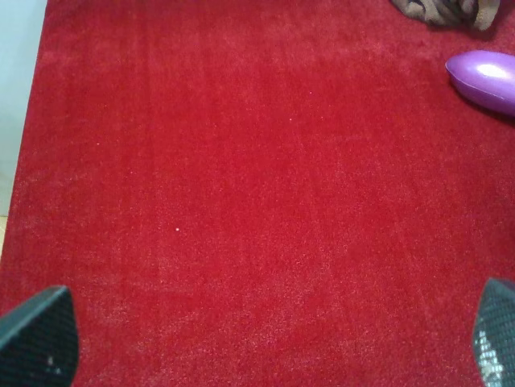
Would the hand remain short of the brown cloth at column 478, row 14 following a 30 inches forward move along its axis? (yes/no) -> no
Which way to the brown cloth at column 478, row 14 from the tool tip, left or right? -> right
